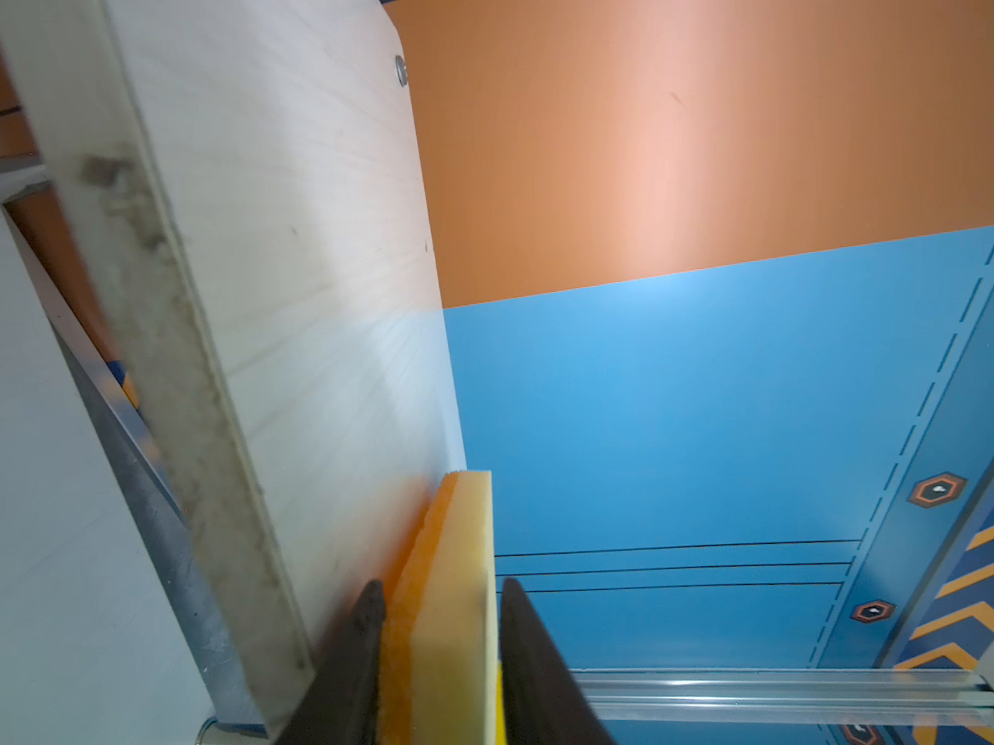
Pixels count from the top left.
**How far is the pale foam sponge @ column 438, row 655 from me, looking through this camera?
(A) 7 cm
(B) 4 cm**
A

